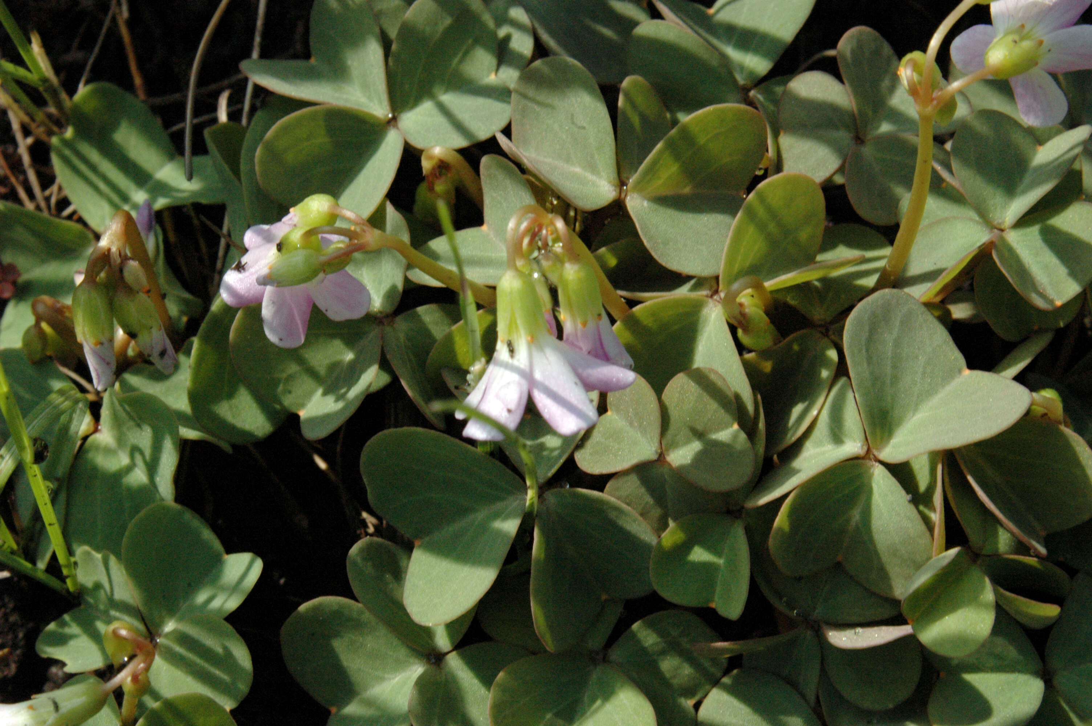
How far off is the flower bud at pixel (144, 326) from whoever took this picture?
Answer:
140 mm
How far is the flower cluster at pixel (548, 354) from where the picture was taken?
Answer:
115 mm
Tell me how much more distant the surface at (272, 477) is than the green stem at pixel (914, 202).
Answer:
29 mm
Guess how far the surface at (4, 256) is from the lens.
Answer:
166 mm
Depth reading at the unopened bud cluster at pixel (118, 305)?
Answer:
139 mm
Where along the depth axis is the surface at (797, 566), counting from the camera?
Answer:
128 mm
Please report the distance between the lens and the surface at (925, 256).
Answer:
138 mm
How far from the unopened bud cluster at pixel (118, 305) is the flower bud at pixel (144, 326)?
Answer:
4 mm
